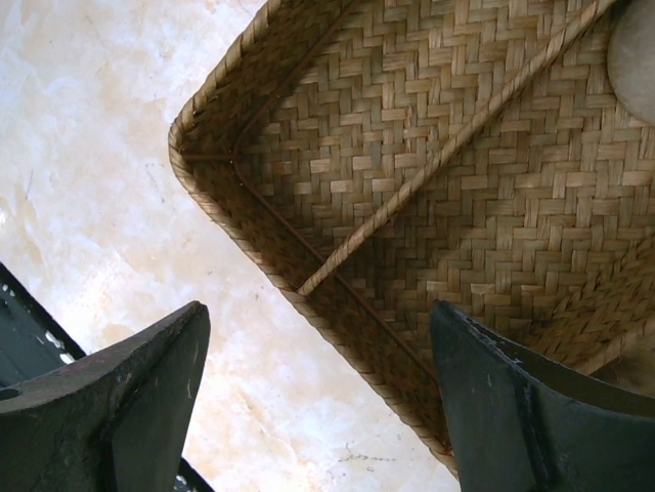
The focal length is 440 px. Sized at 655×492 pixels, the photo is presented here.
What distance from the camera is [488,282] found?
0.209 meters

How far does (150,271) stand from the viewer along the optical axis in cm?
26.2

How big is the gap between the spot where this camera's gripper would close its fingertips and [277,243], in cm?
6.0

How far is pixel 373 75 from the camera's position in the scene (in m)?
0.207

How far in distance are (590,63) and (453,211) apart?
82 mm

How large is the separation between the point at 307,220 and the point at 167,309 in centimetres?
10.5

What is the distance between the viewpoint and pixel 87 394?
0.245 ft

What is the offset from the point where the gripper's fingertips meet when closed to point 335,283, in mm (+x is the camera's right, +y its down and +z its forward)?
(7, -3, 68)

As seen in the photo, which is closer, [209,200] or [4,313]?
[209,200]

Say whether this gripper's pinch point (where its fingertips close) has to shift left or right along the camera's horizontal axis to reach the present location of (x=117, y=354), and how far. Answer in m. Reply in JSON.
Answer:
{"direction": "left", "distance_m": 0.043}

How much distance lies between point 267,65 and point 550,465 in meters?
0.172

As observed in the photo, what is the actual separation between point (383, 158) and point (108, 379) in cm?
16.1

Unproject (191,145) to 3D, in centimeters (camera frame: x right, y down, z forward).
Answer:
(-5.6, -4.1, 18.2)

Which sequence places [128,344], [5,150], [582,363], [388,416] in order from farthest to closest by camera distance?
[5,150] → [388,416] → [582,363] → [128,344]

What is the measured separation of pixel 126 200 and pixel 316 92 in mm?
129

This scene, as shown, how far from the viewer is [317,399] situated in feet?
0.807

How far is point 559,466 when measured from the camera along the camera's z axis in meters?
0.067

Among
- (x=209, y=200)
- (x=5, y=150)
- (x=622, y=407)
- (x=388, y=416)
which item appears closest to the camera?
(x=622, y=407)

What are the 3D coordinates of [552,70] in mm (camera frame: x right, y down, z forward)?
(96, -75, 187)

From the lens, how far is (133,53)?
0.240 meters

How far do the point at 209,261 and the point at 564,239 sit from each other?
181mm

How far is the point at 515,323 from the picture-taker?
0.208 metres

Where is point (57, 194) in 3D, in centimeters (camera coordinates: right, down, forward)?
(-16.5, -3.2, 27.0)

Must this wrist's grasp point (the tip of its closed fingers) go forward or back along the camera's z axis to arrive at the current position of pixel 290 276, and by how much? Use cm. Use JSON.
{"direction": "forward", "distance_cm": 3.0}

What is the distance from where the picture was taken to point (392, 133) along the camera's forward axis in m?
0.209

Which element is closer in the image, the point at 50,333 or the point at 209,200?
the point at 209,200

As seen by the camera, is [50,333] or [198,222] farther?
[50,333]
